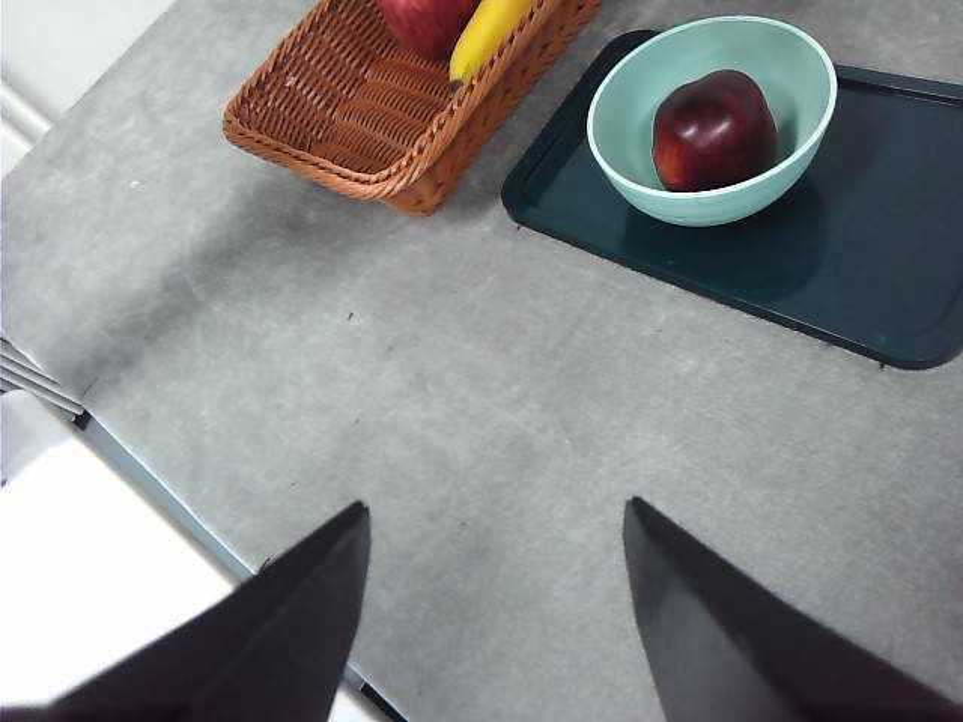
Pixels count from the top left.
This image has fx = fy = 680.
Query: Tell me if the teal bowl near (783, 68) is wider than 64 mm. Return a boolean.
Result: true
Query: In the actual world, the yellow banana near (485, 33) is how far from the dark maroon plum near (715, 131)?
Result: about 186 mm
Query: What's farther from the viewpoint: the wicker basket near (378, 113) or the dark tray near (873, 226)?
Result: the wicker basket
